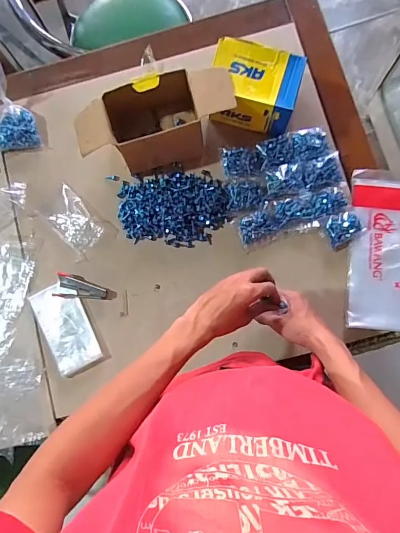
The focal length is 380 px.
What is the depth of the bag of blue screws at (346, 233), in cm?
65.5
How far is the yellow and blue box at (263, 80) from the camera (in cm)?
64.9
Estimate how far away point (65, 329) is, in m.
0.662
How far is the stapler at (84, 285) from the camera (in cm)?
66.8
